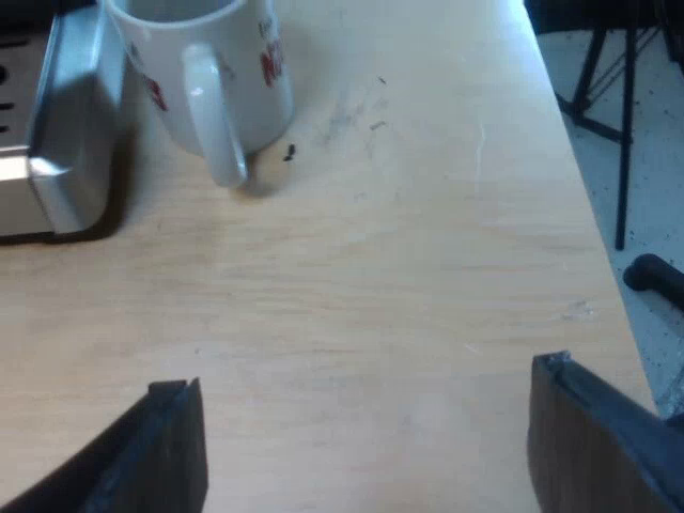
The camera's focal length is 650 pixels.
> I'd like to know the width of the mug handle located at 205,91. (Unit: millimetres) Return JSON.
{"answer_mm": 18}
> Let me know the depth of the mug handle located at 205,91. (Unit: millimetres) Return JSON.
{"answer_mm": 307}
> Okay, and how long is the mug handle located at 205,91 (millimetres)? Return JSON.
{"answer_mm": 71}
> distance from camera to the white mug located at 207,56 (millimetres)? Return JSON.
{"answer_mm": 312}
